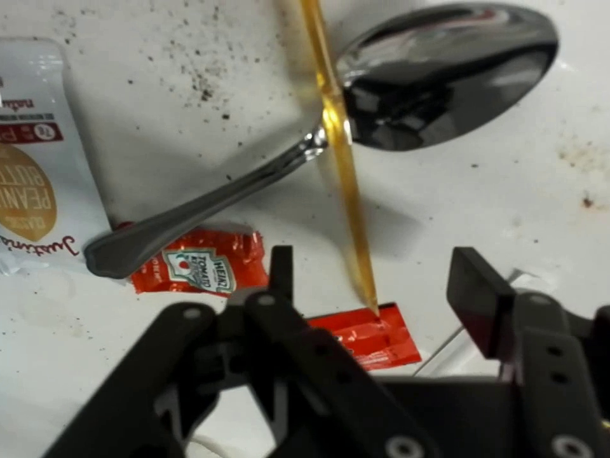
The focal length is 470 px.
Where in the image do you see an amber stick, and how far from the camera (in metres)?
(349, 191), 0.176 metres

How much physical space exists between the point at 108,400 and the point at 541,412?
75 millimetres

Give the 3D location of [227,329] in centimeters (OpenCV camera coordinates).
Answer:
(-2.0, 2.5, 11.8)

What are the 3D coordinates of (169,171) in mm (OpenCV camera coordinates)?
(-53, -22, 179)

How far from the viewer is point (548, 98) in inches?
5.78

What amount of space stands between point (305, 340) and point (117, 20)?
116mm

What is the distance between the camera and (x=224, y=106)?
159 mm

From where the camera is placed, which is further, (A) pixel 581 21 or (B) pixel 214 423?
(B) pixel 214 423

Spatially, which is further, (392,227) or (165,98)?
(392,227)

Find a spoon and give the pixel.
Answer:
(447,83)

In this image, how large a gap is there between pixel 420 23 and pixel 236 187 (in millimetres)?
84

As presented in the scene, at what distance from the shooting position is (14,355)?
0.280m

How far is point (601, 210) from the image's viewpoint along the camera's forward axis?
170mm

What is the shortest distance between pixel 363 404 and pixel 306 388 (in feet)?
0.041

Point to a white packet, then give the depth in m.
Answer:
(5, 159), 0.172 m

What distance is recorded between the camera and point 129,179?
18.3 cm

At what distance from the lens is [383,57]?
0.125 m

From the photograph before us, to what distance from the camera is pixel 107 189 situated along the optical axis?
0.188 m

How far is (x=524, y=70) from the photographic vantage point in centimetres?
11.7

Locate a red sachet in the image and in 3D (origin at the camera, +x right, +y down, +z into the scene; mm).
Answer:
(205, 264), at (-43, 15, 198)

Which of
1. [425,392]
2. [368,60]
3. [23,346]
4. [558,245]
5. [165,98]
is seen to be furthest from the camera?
[23,346]
